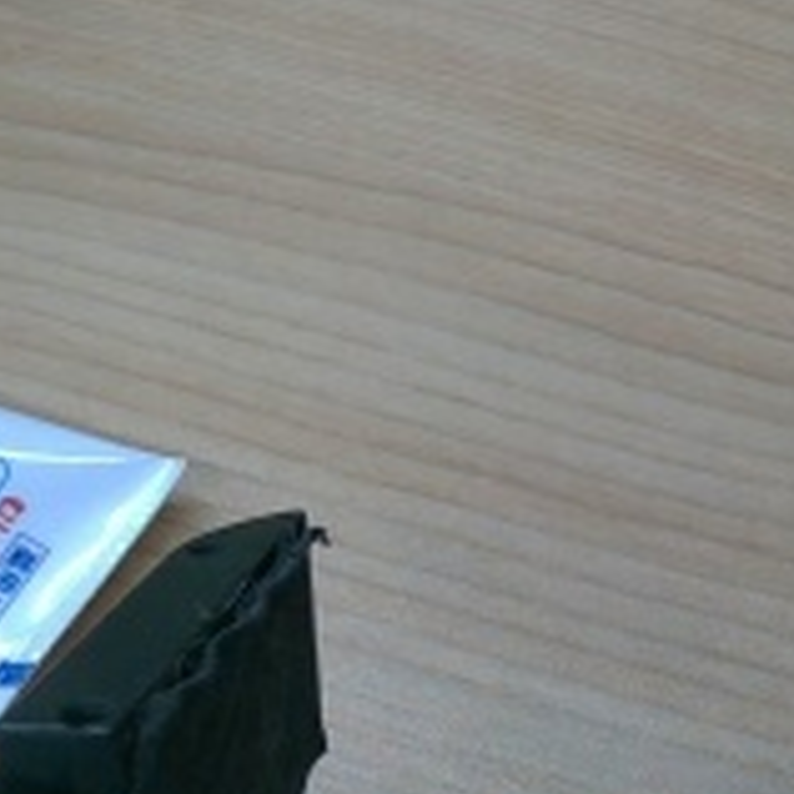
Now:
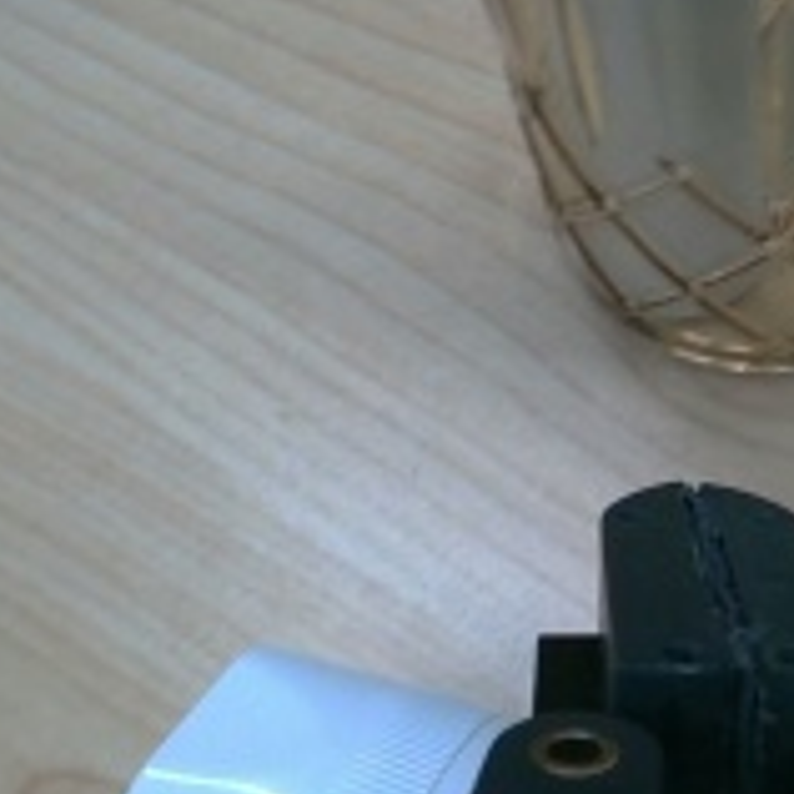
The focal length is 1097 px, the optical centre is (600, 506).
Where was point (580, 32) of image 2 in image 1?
out of view
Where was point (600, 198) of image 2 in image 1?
out of view
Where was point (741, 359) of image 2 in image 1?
out of view
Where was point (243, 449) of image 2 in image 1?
out of view
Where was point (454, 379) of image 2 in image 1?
out of view
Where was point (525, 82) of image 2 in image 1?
out of view
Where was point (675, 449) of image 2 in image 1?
out of view
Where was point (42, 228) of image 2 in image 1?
out of view
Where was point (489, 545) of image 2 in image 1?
out of view
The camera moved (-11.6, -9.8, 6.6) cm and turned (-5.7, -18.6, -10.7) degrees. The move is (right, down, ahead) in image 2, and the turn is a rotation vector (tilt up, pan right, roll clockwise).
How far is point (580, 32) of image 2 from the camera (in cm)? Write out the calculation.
Match in image 1: out of view, so can't triangulate
Depth by eye ≈ 11.1 cm
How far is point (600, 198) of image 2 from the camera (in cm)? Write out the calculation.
Match in image 1: out of view, so can't triangulate
Depth by eye ≈ 13.4 cm
